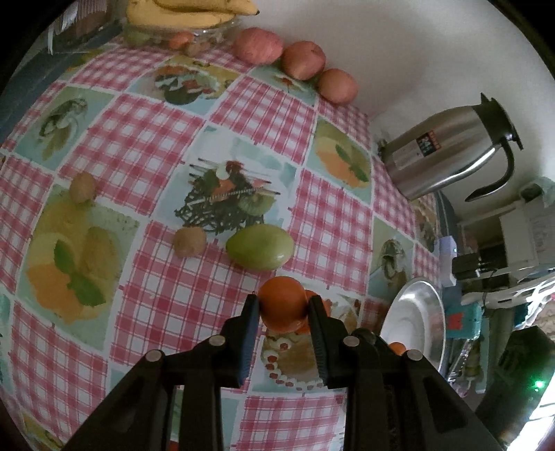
The green fruit at (x=259, y=246) measures 3.6 centimeters across.
Lengthwise, the green fruit at (x=259, y=246) comes in at around 5.3 centimeters.
The range from the camera to the orange at (x=282, y=296) is 11.7 centimeters.
